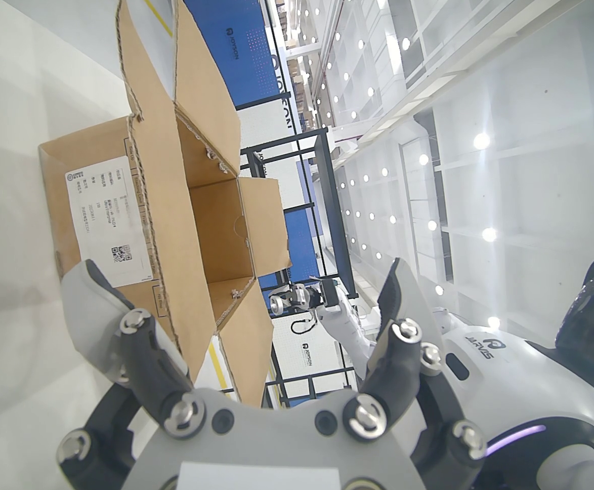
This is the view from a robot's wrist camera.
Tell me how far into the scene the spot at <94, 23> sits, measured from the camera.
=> approximately 1.23 metres
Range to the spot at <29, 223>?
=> approximately 0.20 metres
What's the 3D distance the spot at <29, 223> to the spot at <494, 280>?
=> approximately 5.73 metres
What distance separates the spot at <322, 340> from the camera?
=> approximately 3.55 metres
